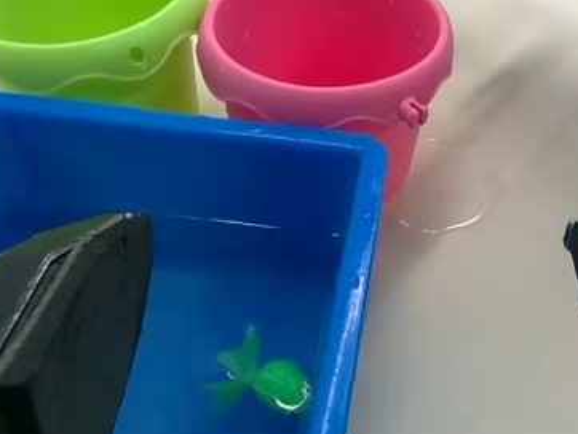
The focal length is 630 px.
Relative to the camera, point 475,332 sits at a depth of twenty-eight centimetres.
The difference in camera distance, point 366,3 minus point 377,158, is nine centimetres.
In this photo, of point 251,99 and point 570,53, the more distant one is point 570,53.
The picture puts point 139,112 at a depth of twenty-six centimetres.
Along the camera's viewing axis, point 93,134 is twenty-six centimetres out.
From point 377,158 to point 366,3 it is twelve centimetres.
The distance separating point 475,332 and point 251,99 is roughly fourteen centimetres.
